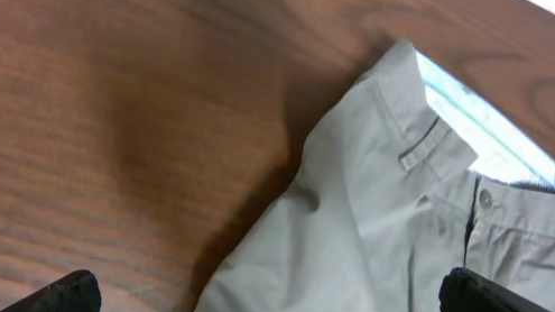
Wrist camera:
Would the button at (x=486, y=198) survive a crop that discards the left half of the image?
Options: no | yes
yes
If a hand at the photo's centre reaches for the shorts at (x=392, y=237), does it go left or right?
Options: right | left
right
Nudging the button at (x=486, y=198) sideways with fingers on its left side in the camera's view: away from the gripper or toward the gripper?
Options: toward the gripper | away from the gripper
away from the gripper
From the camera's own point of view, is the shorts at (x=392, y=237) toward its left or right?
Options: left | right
right
